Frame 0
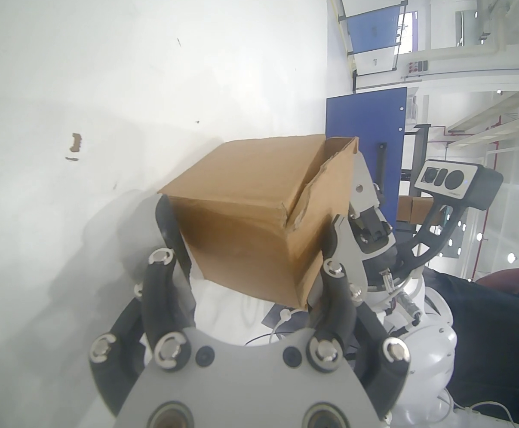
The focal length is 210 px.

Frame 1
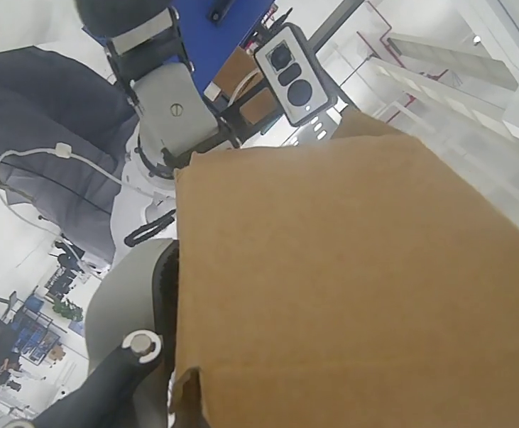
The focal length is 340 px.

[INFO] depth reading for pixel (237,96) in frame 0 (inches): 7
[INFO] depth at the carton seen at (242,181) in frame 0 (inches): 4
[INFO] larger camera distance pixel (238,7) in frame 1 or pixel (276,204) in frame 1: pixel (238,7) in frame 1
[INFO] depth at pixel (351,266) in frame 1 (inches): 4
